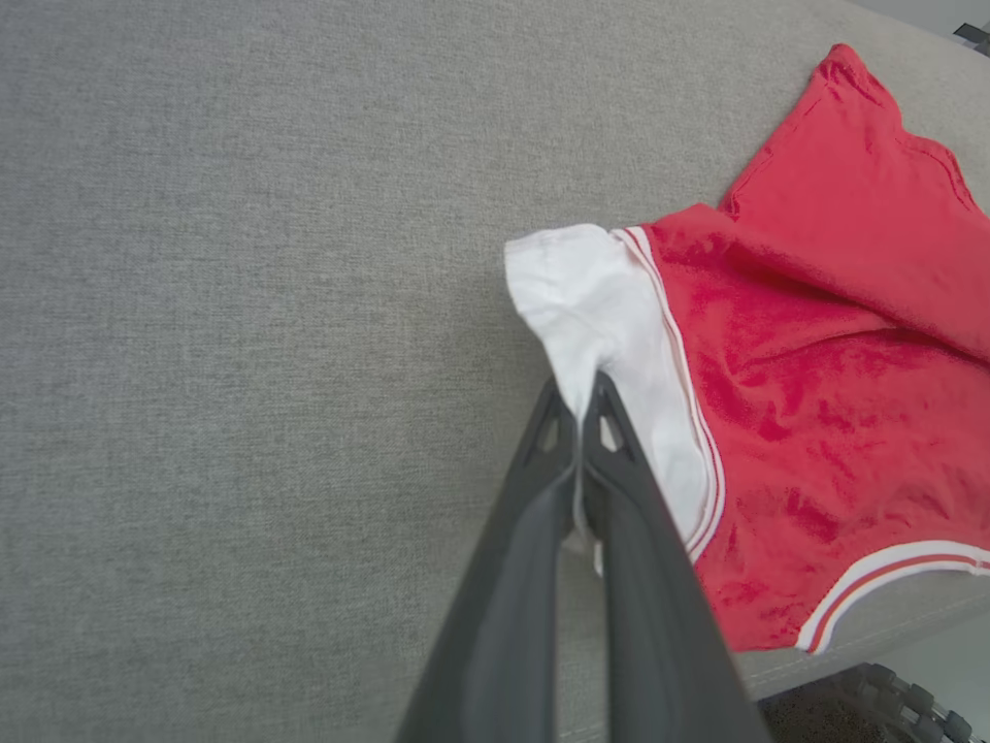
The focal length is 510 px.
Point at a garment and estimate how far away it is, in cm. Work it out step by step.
Position in the image: (850, 349)
Edge pixels: (725, 194), (982, 574)
Span in the image = sqrt((982 - 725)^2 + (574 - 194)^2) = 459 px
Real span: about 24.6 cm
Depth = focal length * real span / span in the image = 510 * 24.6 / 459 = 27.3 cm
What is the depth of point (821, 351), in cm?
25.6
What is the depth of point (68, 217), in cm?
16.9
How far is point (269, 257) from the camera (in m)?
0.187
